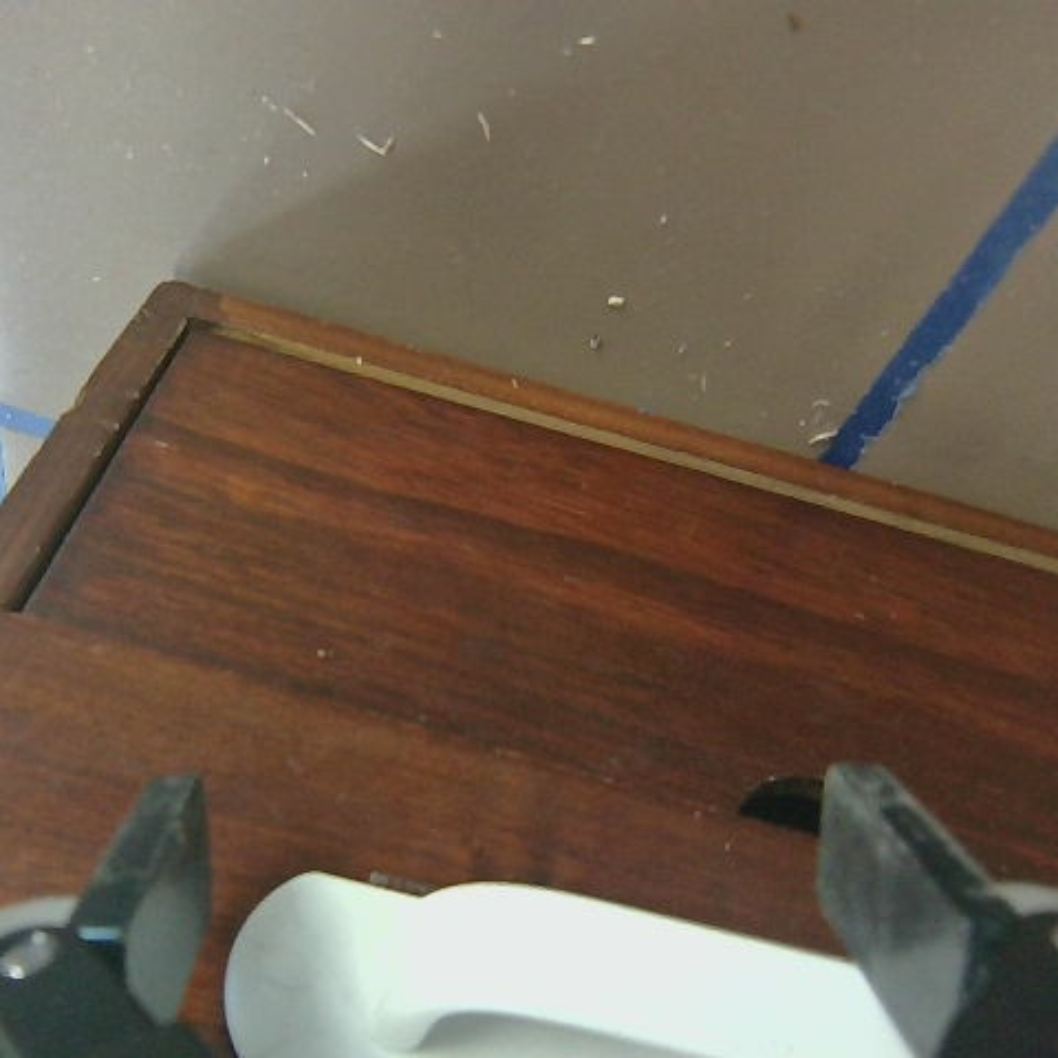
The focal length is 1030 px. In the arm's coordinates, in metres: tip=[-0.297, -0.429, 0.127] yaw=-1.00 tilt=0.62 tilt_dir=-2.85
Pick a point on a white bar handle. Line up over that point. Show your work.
White bar handle: pixel (558, 970)
Going straight down, the gripper lands at: (599, 299)
Error right in the picture ≈ 0.011 m, after correcting for the viewing angle (in raw pixels, the point is left of the landing spot)
Error up in the picture ≈ -0.042 m
Picture right, in the arm's axes = (cos(yaw), sin(yaw)) = (cos(-1.00), sin(-1.00)) = (0.540, -0.841)
Picture up, in the arm's axes = (-sin(yaw), cos(yaw)) = (0.841, 0.540)
Move = error right * picture right + error up * picture up = 0.011 * (0.540, -0.841) + (-0.042) * (0.841, 0.540) = (-0.029, -0.032) m
New position = tip + move = (-0.297, -0.429) + (-0.029, -0.032) = (-0.326, -0.461) m
Length of the move = sqrt((-0.029)^2 + (-0.032)^2) = 0.043 m
Lined up already (within 0.02 m)? 0.043 >= 0.02, so no
